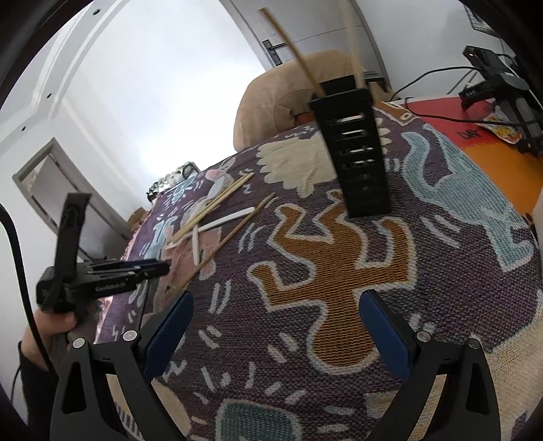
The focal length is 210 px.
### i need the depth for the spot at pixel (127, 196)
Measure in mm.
approximately 2202 millimetres

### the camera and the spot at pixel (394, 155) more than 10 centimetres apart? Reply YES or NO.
YES

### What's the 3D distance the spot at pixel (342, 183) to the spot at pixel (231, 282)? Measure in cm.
approximately 15.4 centimetres

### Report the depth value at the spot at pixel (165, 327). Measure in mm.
approximately 76 millimetres

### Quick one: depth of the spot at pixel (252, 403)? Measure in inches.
approximately 4.8 inches

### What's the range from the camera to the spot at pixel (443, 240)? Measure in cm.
approximately 13.6 centimetres

